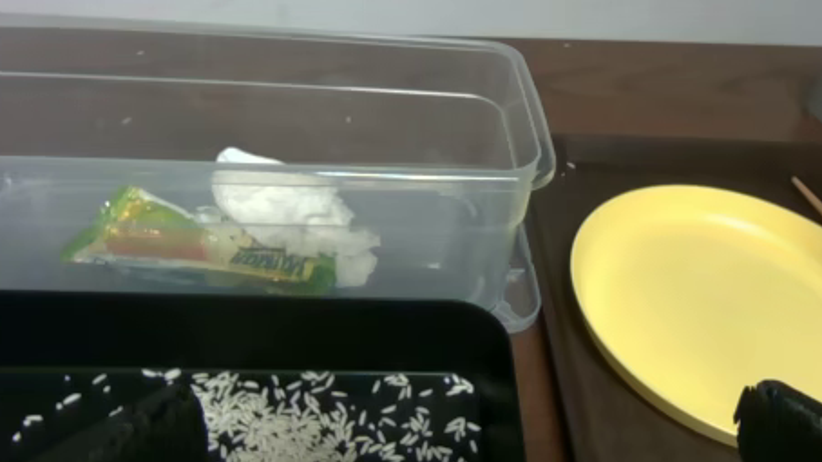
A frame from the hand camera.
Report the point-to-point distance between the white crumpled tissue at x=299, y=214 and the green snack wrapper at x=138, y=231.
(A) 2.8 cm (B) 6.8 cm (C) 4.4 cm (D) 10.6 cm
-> B
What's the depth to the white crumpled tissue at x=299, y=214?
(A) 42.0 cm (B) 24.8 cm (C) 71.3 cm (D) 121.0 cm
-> B
